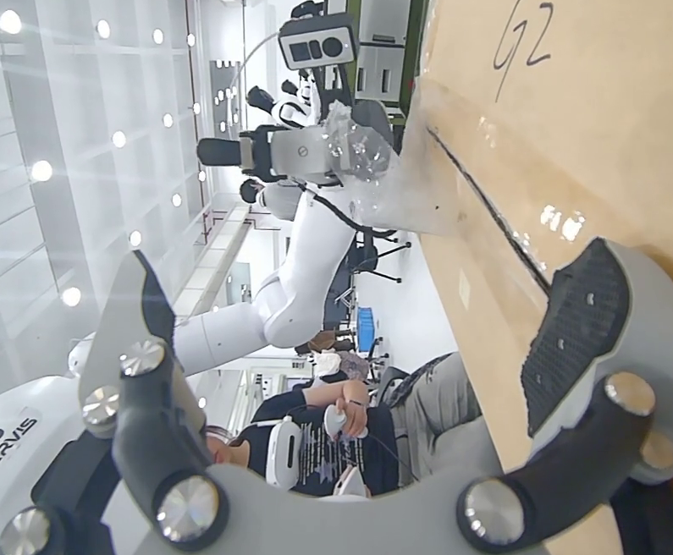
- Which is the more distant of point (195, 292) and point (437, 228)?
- Point (195, 292)
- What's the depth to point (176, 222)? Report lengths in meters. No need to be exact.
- About 6.19m
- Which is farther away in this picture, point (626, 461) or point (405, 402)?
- Point (405, 402)
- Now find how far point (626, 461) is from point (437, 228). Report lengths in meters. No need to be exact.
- About 0.23m
